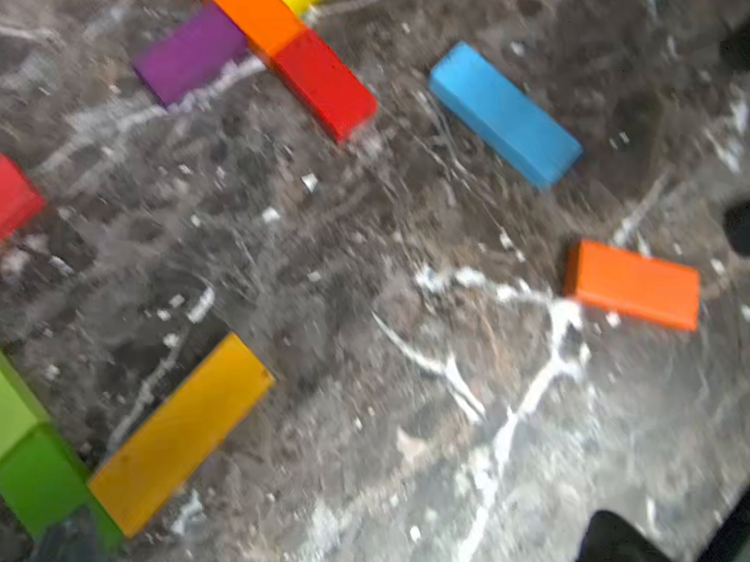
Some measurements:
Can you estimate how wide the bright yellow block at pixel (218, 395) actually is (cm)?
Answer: 3.1 centimetres
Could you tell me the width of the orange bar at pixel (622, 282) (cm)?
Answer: 2.9 centimetres
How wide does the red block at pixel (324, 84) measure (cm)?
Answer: 3.1 centimetres
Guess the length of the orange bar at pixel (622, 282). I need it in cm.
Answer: 6.6 centimetres
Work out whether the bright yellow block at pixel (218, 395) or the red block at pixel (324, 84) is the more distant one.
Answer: the red block
